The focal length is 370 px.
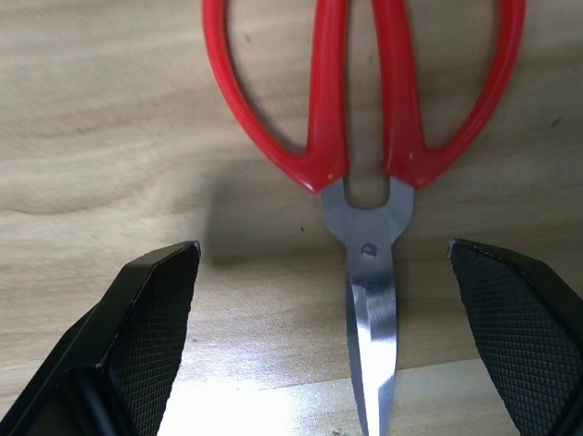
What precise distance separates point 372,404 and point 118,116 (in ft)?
0.390

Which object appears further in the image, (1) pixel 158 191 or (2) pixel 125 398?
(1) pixel 158 191

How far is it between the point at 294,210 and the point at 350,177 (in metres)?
0.020

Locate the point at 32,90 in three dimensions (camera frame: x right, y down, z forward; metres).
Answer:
(-0.082, -0.041, 0.115)

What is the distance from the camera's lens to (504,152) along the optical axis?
0.359 feet

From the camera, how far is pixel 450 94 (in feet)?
0.362

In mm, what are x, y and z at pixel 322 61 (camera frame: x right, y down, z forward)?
(9, -47, 109)

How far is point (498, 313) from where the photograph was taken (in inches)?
3.11

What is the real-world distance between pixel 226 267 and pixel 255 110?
49mm

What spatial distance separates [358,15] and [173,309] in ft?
0.326

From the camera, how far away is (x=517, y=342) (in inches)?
2.84

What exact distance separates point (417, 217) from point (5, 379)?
143mm

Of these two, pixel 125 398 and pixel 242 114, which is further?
pixel 242 114

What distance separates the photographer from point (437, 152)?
10.8cm

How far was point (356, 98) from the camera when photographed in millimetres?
112

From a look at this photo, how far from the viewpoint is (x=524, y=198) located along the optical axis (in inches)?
4.32

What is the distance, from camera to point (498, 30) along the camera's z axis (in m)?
0.110

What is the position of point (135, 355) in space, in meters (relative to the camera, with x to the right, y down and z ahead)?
(-0.028, 0.025, 0.065)

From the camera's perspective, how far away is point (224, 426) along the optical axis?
0.381 feet

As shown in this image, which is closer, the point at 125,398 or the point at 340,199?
the point at 125,398

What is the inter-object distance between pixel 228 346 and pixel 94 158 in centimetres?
7.3
